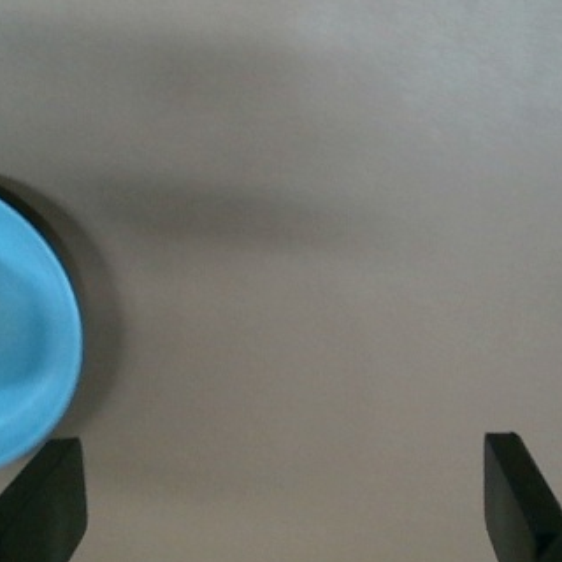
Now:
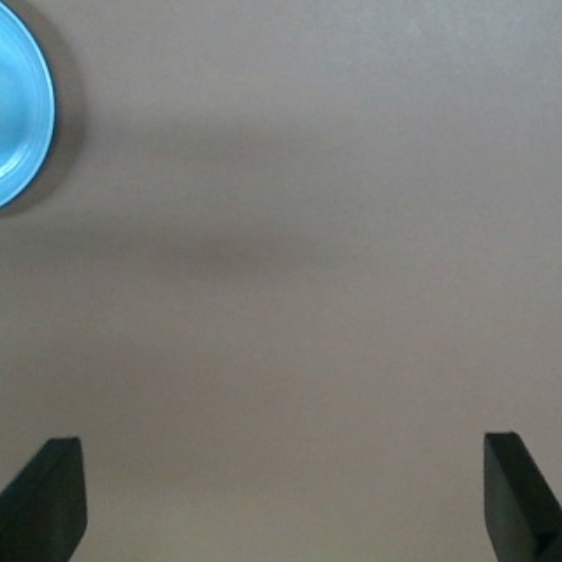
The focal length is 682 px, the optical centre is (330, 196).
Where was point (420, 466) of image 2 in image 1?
out of view
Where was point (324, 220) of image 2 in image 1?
[413, 483]
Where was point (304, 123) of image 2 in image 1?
[400, 369]
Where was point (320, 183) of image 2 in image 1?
[413, 440]
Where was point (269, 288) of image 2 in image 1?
[337, 557]
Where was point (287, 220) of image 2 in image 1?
[367, 480]
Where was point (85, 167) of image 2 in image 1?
[113, 402]
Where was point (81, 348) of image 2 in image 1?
out of view
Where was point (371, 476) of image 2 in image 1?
out of view
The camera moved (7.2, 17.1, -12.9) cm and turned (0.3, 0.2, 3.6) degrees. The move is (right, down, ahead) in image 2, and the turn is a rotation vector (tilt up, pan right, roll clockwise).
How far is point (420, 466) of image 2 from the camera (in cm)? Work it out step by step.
In image 1: out of view, so can't triangulate
Estimated depth ≈ 63.1 cm
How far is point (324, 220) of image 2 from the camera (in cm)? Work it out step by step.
In image 1: (413, 483)
Lens distortion: small
Corrected for the turn = (413, 483) rotated by (-0.3, -0.2, -3.6) degrees = (429, 481)
Parallax in y = 481 − 220 = 261 px
Pixels from centre = 481 − 196 = 285 px
Depth = (focal length × move down − pixels from centre × move ahead) ÷ parallax = (682 × 17.1 − 285 × (-12.9)) ÷ 261 = (11662.2 − (-3676.5)) ÷ 261 = 15338.7 ÷ 261 = 58.8 cm
